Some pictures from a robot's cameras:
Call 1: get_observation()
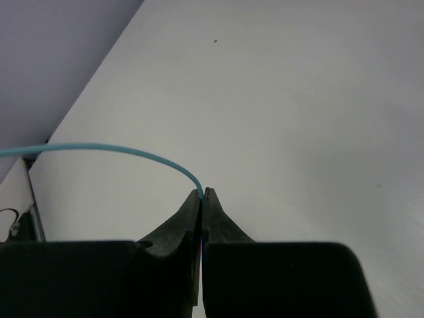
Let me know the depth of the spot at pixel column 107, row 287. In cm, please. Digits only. 3
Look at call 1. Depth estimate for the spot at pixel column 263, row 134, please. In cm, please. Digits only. 28
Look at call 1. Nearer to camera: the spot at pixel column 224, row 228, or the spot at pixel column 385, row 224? spot at pixel column 224, row 228
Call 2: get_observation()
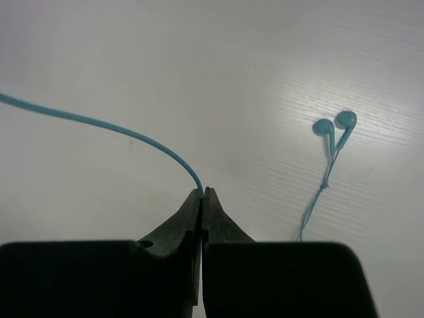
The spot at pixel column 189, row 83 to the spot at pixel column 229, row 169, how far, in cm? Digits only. 10
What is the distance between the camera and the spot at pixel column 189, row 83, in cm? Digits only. 28
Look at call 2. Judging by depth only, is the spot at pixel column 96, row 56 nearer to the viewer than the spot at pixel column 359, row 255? no
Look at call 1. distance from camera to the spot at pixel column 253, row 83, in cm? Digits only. 31
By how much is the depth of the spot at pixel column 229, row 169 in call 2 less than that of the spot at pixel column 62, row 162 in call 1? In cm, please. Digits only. 24
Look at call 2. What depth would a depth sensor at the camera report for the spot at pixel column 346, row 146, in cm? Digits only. 25
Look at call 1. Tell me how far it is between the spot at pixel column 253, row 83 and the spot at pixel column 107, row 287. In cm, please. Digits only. 31
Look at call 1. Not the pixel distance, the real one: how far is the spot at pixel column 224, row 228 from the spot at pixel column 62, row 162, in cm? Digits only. 52
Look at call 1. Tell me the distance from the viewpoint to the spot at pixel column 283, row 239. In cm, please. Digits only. 23
